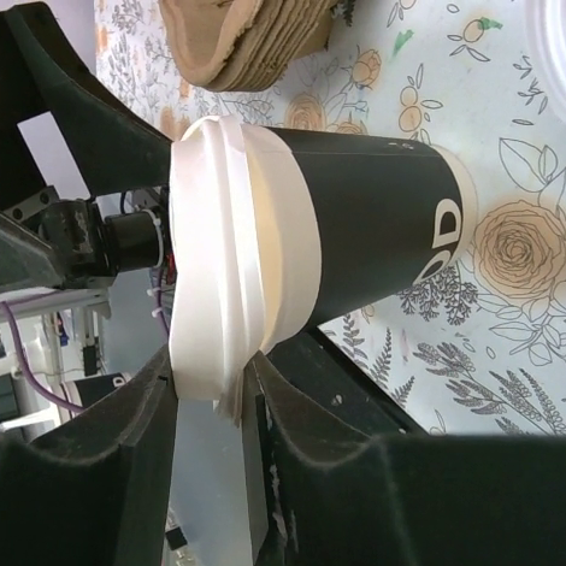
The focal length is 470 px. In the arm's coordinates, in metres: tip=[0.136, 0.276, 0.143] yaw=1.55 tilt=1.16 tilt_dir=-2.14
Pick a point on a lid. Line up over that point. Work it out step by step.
Lid: at (214, 277)
Spot straight below the gripper: (337, 324)
Offset right in the image ≈ 0.014 m (as if seen from straight overhead; perspective puts the point's pixel left of the landing spot)
Offset up in the image ≈ 0.031 m
Image right, in the arm's axes = (cos(yaw), sin(yaw)) = (cos(1.55), sin(1.55)) = (0.021, 1.000)
Image up, in the arm's axes = (-sin(yaw), cos(yaw)) = (-1.000, 0.021)
Move = offset right × image right + offset up × image up = 0.014 × (0.021, 1.000) + 0.031 × (-1.000, 0.021) = (-0.031, 0.015) m
New position = tip + move = (0.136, 0.276) + (-0.031, 0.015) = (0.105, 0.291) m
Length of the move = √((-0.031)² + 0.015²) = 0.034 m
Lined up before moving (within 0.02 m)? 0.034 ≥ 0.02, so no
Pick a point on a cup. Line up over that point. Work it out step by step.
Cup: at (370, 229)
Spot straight below the gripper: (337, 324)
Offset right in the image ≈ 0.002 m
Offset up in the image ≈ 0.034 m
Image right, in the arm's axes = (cos(yaw), sin(yaw)) = (cos(1.55), sin(1.55)) = (0.021, 1.000)
Image up, in the arm's axes = (-sin(yaw), cos(yaw)) = (-1.000, 0.021)
Move = offset right × image right + offset up × image up = 0.002 × (0.021, 1.000) + 0.034 × (-1.000, 0.021) = (-0.034, 0.003) m
New position = tip + move = (0.136, 0.276) + (-0.034, 0.003) = (0.102, 0.279) m
Length of the move = √((-0.034)² + 0.003²) = 0.034 m
Lined up before moving (within 0.02 m)? 0.034 ≥ 0.02, so no
